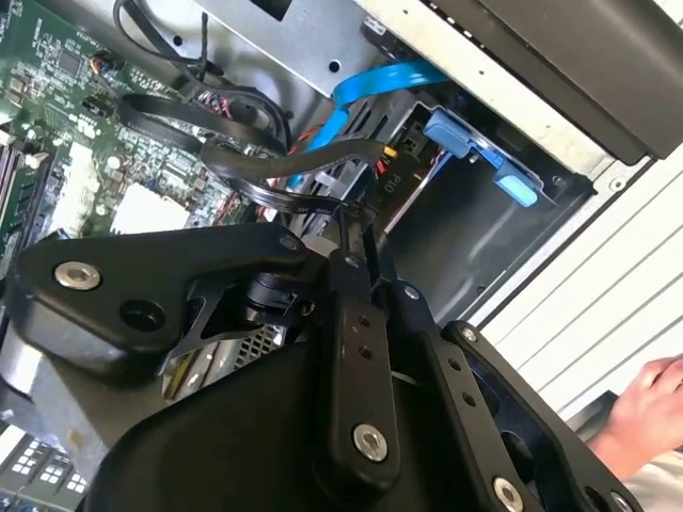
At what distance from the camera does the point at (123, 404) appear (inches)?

Roughly 3 in.

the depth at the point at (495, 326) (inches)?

That's 15 in.

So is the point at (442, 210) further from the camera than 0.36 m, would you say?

nope

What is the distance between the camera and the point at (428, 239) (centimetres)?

The point at (428, 239) sits about 24 cm away.

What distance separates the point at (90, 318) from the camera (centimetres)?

Around 6 cm.

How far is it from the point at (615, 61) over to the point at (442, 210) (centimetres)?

Roughly 13 cm.

